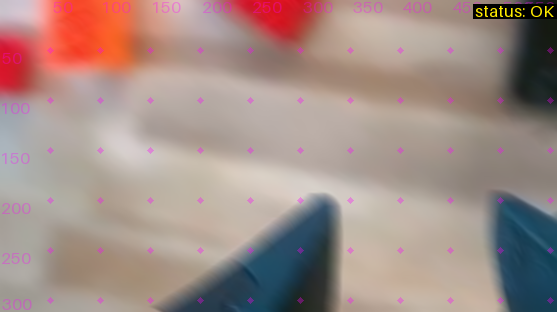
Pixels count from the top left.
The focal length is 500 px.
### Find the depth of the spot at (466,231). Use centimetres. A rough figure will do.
24 cm

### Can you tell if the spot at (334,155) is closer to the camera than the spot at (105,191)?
yes

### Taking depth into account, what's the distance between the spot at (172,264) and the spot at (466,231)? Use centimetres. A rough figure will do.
16 cm

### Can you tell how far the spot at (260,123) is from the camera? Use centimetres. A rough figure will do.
27 cm

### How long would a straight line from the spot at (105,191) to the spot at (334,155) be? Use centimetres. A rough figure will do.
13 cm

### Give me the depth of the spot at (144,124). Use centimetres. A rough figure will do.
29 cm

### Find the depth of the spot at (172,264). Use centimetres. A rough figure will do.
29 cm

